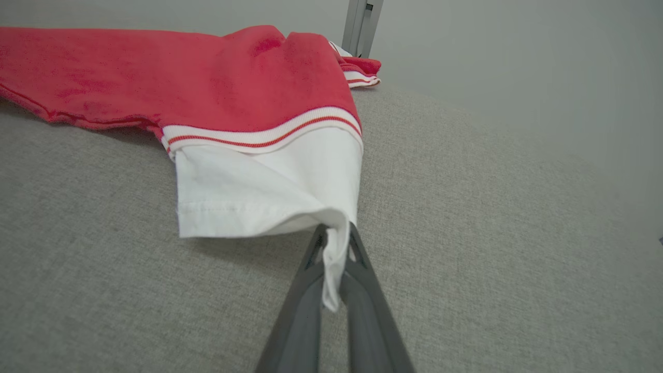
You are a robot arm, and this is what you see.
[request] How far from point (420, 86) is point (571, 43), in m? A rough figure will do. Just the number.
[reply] 0.28
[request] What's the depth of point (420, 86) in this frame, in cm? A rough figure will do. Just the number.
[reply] 60
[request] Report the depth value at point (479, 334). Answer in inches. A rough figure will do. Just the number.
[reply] 5
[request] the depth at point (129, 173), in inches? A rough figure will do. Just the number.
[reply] 6
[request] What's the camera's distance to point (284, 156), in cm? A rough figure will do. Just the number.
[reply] 16
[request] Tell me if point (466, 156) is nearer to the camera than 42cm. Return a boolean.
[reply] True
